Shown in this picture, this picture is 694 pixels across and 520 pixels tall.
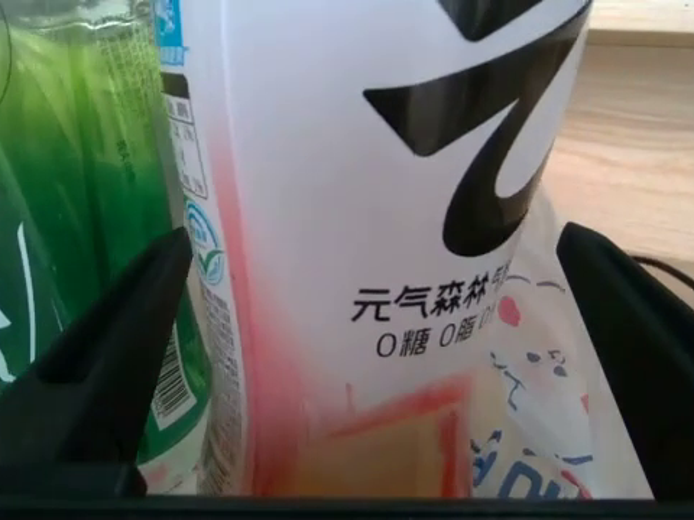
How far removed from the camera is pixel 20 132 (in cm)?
9.7

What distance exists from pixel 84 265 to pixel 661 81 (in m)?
0.392

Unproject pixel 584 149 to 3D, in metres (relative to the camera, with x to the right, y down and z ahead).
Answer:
(0.189, -0.088, 0.374)

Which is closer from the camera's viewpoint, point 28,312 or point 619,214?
point 28,312

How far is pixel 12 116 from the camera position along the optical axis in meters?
0.095

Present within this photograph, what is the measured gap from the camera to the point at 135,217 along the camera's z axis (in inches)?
4.58

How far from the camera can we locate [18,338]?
11.5 centimetres

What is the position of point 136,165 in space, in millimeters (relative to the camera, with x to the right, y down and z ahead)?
(-50, -23, 113)

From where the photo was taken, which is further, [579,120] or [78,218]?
[579,120]

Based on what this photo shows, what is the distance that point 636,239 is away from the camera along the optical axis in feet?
1.264

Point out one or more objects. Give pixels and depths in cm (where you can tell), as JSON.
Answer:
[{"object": "pink bottle", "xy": [360, 145]}, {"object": "green bottle", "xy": [42, 217], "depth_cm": 10.4}, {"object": "bag", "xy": [555, 390]}]

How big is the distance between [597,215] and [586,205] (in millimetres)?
13

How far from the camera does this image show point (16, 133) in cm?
9.7

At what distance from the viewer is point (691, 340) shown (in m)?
0.085

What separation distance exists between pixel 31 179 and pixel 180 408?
0.076 metres

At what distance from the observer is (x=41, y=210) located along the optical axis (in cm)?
10.4

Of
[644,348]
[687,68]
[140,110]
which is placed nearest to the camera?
[644,348]
